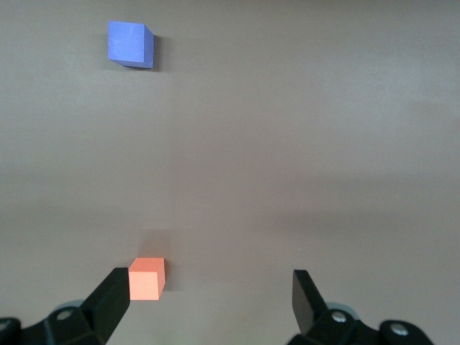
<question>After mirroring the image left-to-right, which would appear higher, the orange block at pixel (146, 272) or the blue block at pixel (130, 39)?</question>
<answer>the blue block</answer>
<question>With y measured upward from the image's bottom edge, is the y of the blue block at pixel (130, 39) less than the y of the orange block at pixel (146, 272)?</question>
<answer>no</answer>
